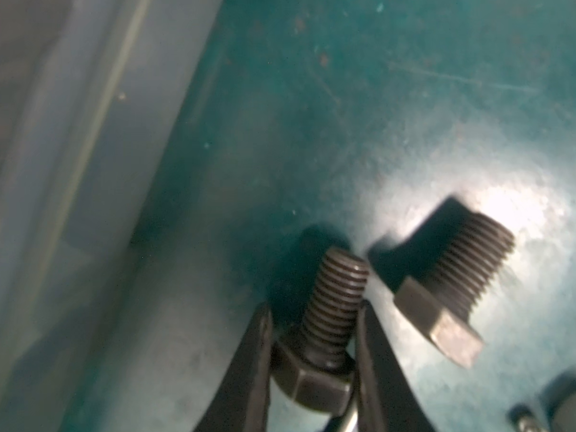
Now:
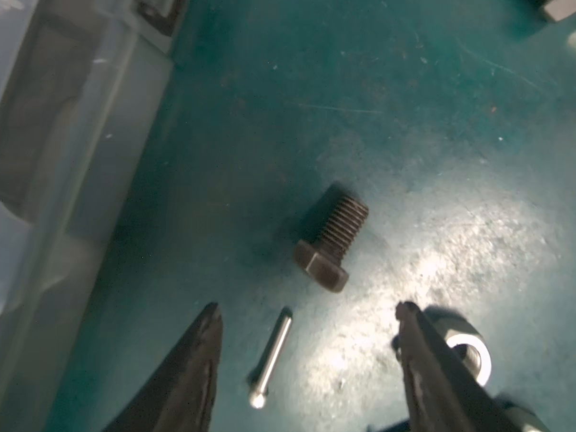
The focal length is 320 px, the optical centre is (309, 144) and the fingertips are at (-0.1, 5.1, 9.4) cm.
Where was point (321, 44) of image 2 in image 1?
out of view
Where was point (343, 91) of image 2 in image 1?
[481, 54]
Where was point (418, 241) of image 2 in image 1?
[566, 283]
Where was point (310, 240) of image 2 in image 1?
[421, 278]
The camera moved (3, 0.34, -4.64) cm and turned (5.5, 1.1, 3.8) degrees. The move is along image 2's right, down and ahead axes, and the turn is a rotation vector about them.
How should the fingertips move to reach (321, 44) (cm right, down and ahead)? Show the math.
Match in image 1: out of view, so can't triangulate
Depth by eye ≈ 13.7 cm
Right of the camera ≈ 0.5 cm
Down from the camera ≈ -4.0 cm
From the fingertips = (right, down, depth) − fingertips = (0.5, -4.0, 13.7) − (-0.1, 5.1, 9.4) = (0.6, -9.1, 4.3) cm
Between the fingers? no
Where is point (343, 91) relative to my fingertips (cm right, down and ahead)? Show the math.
Match in image 1: (481, 54)
Lens distortion: small
Without the rotation = (481, 54) rotated by (-5.5, -1.1, -3.8) degrees = (464, 77)
Shift in x = 464 − 343 = 121 px
Pixels from centre = 464 − 309 = 155 px
Depth = (focal length × move right − pixels from centre × move ahead) / shift = (320 × 3 − 155 × (-4.64)) / 121 = (960 − (-719.2)) / 121 = 1679.2 / 121 = 13.9 cm
Right of the camera ≈ 1.5 cm
Down from the camera ≈ -2.1 cm
From the fingertips = (right, down, depth) − fingertips = (1.5, -2.1, 13.9) − (-0.1, 5.1, 9.4) = (1.6, -7.2, 4.5) cm
Between the fingers? no
